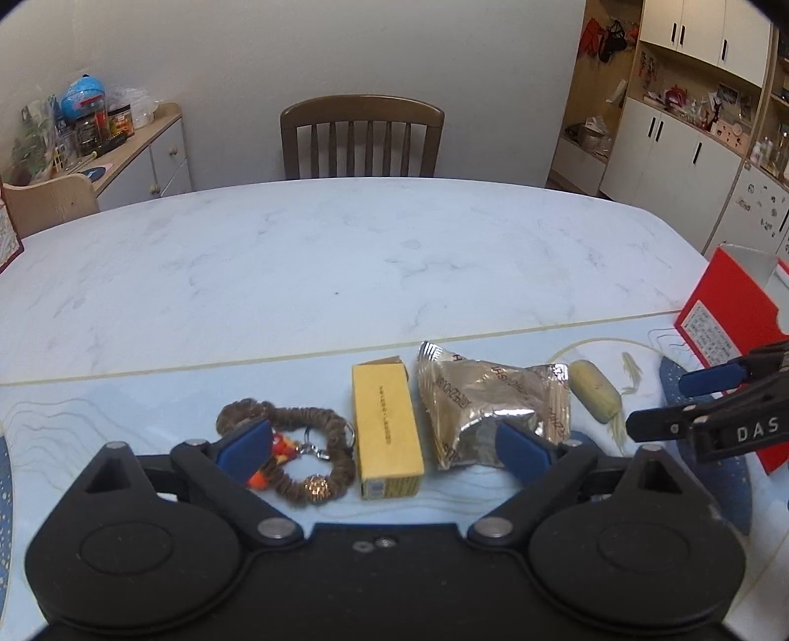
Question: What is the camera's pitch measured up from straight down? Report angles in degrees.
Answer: about 46 degrees

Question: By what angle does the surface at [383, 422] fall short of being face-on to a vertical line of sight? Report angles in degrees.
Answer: about 1 degree

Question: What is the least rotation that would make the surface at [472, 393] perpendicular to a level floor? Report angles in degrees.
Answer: about 66 degrees

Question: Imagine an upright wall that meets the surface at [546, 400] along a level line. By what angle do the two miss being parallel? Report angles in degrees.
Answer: about 57 degrees

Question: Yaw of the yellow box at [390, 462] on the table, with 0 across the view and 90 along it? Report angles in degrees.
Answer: about 83 degrees

